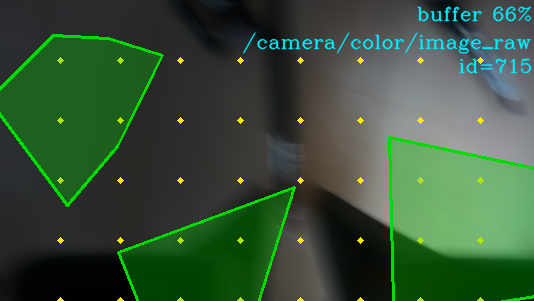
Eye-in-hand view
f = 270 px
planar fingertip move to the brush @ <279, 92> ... Left: 0.7cm, then up: 4.2cm.
